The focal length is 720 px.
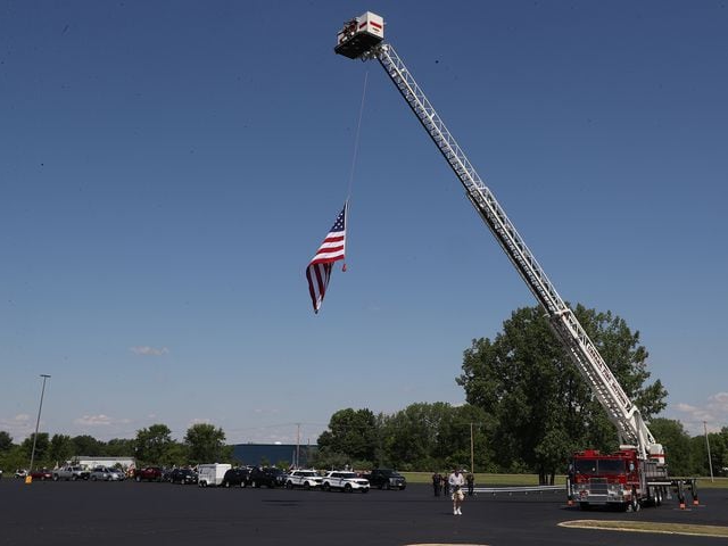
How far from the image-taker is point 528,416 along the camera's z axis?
61.6 metres

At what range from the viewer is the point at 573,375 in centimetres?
6183

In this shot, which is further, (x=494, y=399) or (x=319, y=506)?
(x=494, y=399)

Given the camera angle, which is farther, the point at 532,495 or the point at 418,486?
the point at 418,486

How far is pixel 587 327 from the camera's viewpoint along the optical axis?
62314 millimetres

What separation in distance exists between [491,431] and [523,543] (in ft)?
164

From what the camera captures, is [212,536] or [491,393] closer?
[212,536]

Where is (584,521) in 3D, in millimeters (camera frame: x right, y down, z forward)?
(7486, 8451, 24226)

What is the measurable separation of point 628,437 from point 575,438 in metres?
22.7

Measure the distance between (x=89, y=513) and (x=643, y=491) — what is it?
78.7ft

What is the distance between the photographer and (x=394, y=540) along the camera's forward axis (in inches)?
706

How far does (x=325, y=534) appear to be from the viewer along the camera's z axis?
19464mm

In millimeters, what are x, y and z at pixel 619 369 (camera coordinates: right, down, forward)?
(21918, 8251, 61050)

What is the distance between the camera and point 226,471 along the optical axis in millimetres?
60362

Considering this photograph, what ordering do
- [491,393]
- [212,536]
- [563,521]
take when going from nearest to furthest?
[212,536], [563,521], [491,393]

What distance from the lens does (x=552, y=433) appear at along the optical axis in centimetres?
5981

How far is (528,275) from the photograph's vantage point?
3737cm

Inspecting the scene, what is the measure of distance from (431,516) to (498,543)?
32.7ft

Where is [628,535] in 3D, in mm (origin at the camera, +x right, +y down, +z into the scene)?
(7534, 7468, 20254)

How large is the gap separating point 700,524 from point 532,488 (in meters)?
31.3

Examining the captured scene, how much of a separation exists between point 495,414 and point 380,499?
2592 centimetres

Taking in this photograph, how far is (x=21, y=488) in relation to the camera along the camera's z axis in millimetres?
52911

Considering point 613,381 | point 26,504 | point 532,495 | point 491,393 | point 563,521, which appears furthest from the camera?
point 491,393
